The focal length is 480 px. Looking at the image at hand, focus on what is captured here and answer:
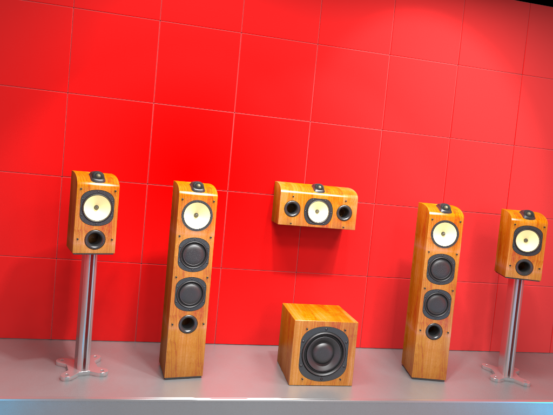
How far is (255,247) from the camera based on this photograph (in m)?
3.12

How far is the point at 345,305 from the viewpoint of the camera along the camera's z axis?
3.26m

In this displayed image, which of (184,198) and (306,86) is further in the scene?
(306,86)

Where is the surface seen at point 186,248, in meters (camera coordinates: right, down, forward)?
(-0.47, 0.21, 2.49)

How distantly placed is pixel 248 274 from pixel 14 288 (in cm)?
141

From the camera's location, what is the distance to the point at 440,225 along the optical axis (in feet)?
9.15

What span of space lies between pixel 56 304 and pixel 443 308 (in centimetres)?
232

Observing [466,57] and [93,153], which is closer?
[93,153]

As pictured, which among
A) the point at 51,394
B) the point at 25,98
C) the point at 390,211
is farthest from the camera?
the point at 390,211

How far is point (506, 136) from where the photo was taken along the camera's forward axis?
340 cm

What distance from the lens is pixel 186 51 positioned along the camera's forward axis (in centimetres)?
296

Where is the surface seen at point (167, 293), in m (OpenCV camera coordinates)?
(-0.60, 0.47, 2.61)

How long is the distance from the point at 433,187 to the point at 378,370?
1291 mm

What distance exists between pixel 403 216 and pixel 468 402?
4.03ft

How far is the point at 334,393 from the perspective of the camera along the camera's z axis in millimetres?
2536

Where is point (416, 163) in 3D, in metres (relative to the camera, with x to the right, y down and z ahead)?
(0.96, -0.30, 3.29)

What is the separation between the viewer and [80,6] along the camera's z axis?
2833 millimetres

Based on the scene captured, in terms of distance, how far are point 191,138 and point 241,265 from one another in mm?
870

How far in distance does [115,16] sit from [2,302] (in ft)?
6.05

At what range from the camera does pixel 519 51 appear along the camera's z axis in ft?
11.1

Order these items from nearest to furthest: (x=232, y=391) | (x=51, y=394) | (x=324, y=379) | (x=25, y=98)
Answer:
(x=51, y=394) < (x=232, y=391) < (x=324, y=379) < (x=25, y=98)

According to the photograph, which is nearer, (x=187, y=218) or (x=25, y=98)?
(x=187, y=218)

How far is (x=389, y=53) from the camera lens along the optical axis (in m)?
3.20
